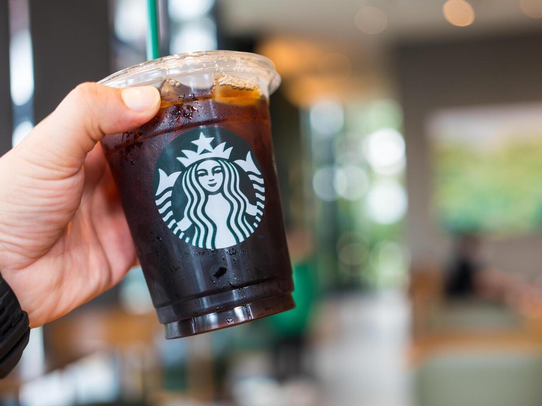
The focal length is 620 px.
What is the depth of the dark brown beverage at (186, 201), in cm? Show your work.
Endpoints: (186, 72), (221, 329)
Physical size ≈ 27.4 cm
Apparent size = sqrt((221 - 186)^2 + (329 - 72)^2) = 259 px
Distance from the camera = focal length * physical size / apparent size = 620 * 27.4 / 259 = 65.6 cm
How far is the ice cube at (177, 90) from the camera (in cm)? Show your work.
Endpoints: (159, 91), (191, 91)
Physical size ≈ 3.4 cm
Apparent size = 191 - 159 = 32 px
Distance from the camera = focal length * physical size / apparent size = 620 * 3.4 / 32 = 65.9 cm
